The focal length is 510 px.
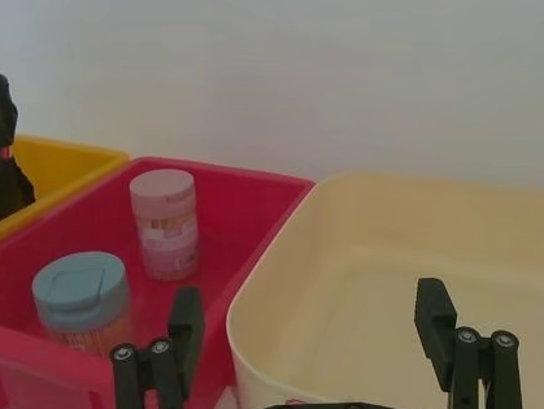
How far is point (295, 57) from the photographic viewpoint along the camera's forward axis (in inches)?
19.29

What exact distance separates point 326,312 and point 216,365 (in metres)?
0.13

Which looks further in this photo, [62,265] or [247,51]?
[247,51]

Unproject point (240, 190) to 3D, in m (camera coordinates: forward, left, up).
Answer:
(0.447, 0.027, 0.013)

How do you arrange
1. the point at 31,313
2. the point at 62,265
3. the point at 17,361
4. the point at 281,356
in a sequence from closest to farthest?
the point at 17,361 → the point at 62,265 → the point at 281,356 → the point at 31,313

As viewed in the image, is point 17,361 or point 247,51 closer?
point 17,361

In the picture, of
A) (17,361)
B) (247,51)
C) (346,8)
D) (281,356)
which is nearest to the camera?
(17,361)

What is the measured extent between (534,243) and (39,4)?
0.56 metres

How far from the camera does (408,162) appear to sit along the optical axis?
19.62 inches

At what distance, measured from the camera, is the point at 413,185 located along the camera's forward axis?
43.4 cm

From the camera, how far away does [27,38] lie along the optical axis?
586 mm

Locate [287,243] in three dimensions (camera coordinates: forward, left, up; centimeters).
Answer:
(34.9, -1.1, -2.6)

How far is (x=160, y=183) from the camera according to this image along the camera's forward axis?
398 millimetres

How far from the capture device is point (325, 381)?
13.07 inches

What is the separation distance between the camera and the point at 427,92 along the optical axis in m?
0.46

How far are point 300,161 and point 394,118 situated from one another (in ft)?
0.36

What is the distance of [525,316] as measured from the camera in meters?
0.38

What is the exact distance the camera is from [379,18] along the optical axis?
44.9 centimetres

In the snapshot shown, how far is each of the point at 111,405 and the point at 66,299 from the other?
5.9 centimetres

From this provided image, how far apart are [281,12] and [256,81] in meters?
0.07

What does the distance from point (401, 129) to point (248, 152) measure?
16.6 centimetres

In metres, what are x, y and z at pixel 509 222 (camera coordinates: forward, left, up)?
(0.416, -0.197, -0.015)
